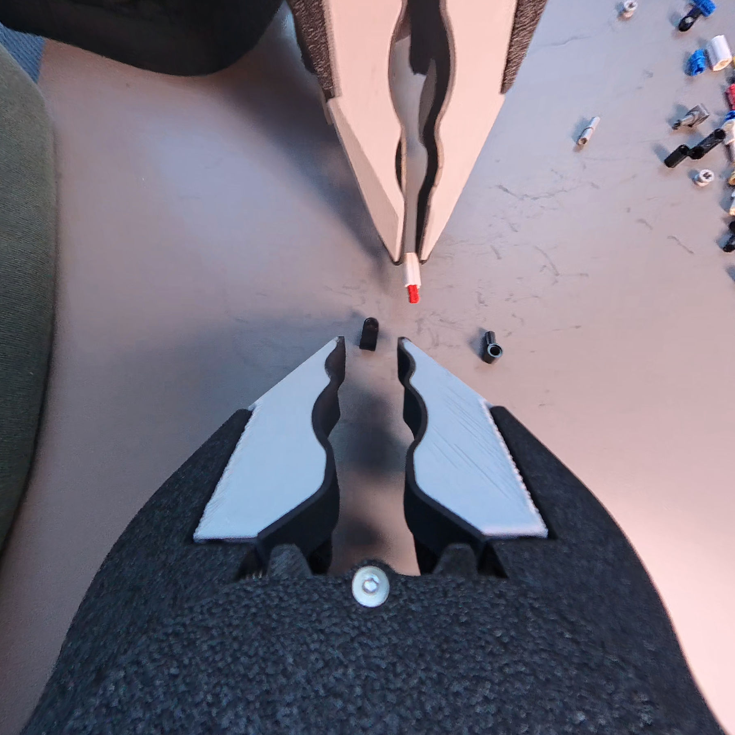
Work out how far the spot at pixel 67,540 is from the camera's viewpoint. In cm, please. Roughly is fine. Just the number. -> 15
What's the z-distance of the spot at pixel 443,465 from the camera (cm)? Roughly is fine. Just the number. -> 8
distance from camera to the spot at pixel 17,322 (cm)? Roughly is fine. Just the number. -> 15
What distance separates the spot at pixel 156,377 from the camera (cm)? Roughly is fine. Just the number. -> 16
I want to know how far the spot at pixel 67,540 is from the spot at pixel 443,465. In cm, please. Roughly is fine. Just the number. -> 18
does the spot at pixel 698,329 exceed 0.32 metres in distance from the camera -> No
